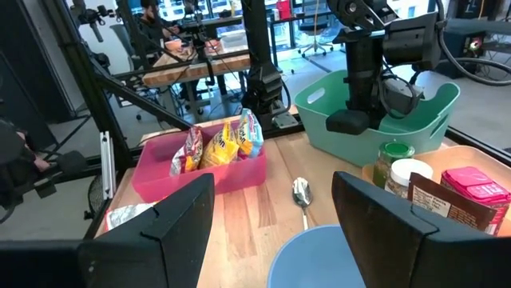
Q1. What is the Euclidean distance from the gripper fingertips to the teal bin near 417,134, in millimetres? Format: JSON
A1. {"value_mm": 369}

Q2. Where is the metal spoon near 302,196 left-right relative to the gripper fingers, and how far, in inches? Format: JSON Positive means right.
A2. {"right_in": 2.7}

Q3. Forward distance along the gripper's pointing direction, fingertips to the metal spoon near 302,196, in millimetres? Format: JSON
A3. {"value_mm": 288}

